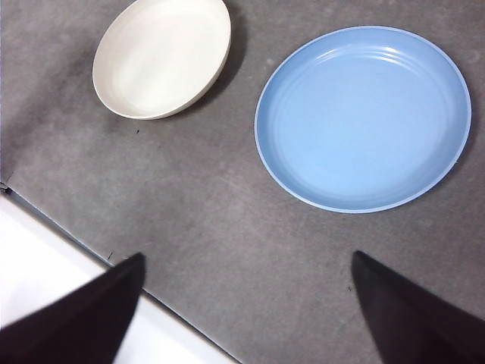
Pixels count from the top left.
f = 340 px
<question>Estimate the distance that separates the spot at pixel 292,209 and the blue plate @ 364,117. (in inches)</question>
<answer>4.7 in</answer>
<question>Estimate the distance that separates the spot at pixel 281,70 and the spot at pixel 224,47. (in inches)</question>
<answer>3.6 in</answer>
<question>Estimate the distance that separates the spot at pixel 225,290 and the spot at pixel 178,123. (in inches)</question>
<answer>8.3 in</answer>
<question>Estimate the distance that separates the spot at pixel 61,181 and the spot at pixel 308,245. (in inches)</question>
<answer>13.2 in</answer>
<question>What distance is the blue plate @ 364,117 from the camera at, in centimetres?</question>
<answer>35.3 cm</answer>
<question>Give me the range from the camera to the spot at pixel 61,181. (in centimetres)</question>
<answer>45.5 cm</answer>
